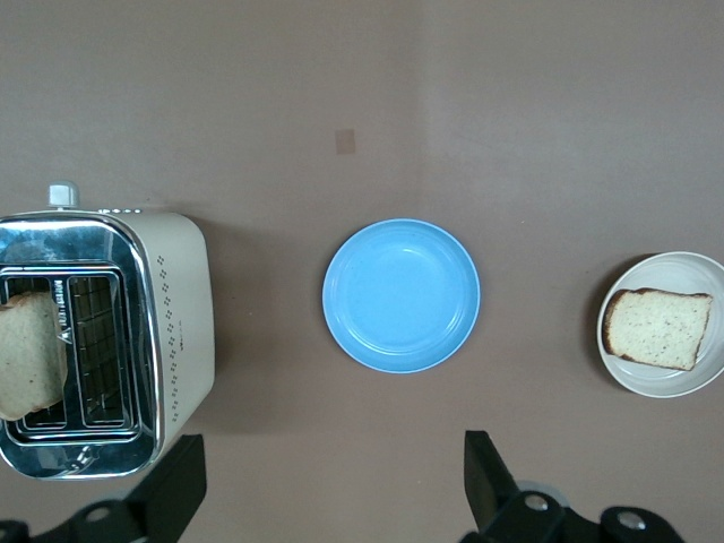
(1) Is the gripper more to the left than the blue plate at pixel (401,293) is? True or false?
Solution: True
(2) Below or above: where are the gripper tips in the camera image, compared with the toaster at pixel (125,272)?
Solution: In the camera image, the gripper tips are below the toaster at pixel (125,272).
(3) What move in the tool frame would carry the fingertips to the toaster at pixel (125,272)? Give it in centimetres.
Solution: Shift 19.8 centimetres to the left, 4.7 centimetres up and 21.7 centimetres forward.
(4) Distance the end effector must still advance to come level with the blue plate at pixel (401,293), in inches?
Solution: 16.0 inches from the fingertips.
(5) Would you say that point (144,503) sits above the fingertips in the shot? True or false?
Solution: False.
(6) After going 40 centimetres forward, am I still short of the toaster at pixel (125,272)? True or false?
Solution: False
